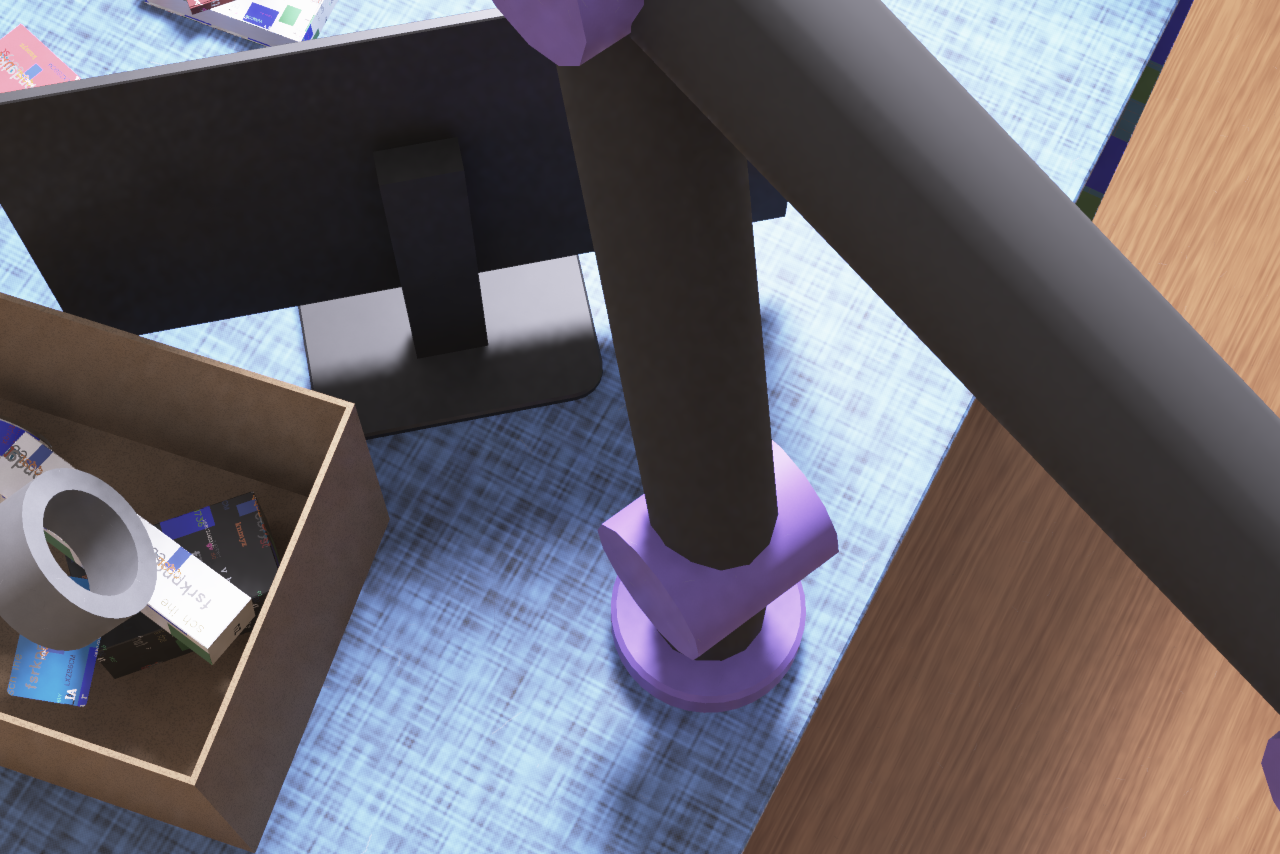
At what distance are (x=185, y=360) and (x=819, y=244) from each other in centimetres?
52.6

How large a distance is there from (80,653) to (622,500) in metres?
0.402

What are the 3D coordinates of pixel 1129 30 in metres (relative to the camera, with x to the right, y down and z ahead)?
(0.403, -0.327, 1.675)

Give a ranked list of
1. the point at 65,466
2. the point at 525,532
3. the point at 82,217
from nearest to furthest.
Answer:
1. the point at 82,217
2. the point at 65,466
3. the point at 525,532

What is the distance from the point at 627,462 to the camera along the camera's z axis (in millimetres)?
1526

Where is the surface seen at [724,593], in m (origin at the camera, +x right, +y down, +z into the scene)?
(0.053, 0.104, 1.266)

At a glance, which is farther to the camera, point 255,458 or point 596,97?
point 255,458

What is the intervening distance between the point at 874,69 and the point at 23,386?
0.898 metres

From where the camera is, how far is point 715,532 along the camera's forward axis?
1218 mm

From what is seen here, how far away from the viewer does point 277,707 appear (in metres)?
1.349

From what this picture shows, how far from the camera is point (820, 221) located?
80.9cm

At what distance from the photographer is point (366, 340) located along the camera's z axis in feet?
5.088

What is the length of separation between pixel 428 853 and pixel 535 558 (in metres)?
0.227

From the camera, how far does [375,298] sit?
156.4cm

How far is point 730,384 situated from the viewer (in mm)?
1086

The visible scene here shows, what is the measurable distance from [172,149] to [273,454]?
0.269 m

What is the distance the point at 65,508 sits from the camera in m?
1.331

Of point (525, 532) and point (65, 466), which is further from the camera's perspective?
point (525, 532)

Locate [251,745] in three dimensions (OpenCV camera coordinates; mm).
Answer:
(-251, 205, 1312)

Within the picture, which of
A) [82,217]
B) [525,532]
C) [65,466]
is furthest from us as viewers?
[525,532]

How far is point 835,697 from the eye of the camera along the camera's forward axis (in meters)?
2.294

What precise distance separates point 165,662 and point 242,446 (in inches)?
6.53

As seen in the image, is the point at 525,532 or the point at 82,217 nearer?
the point at 82,217
